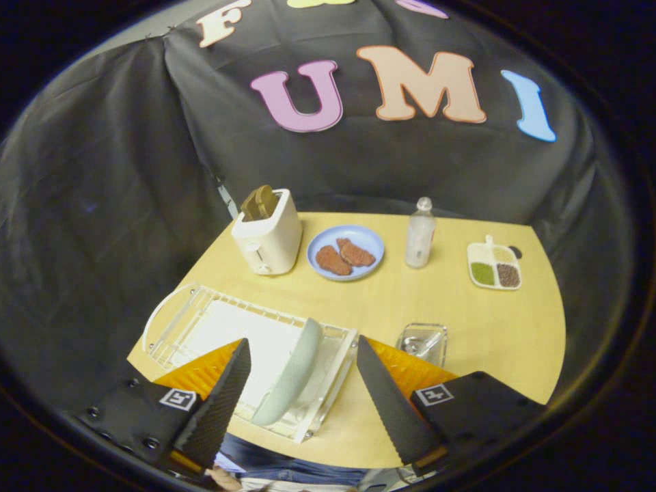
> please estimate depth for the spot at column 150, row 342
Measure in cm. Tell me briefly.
Looks like 43.6 cm.
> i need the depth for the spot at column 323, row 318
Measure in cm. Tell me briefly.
Maybe 45.0 cm.
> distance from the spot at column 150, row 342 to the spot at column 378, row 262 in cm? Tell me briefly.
69.4 cm
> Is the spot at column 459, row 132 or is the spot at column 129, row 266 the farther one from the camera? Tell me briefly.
It's the spot at column 129, row 266.
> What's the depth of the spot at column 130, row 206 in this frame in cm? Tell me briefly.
I'd estimate 59.3 cm.
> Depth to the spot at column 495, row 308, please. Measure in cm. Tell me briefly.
About 37.9 cm from the camera.
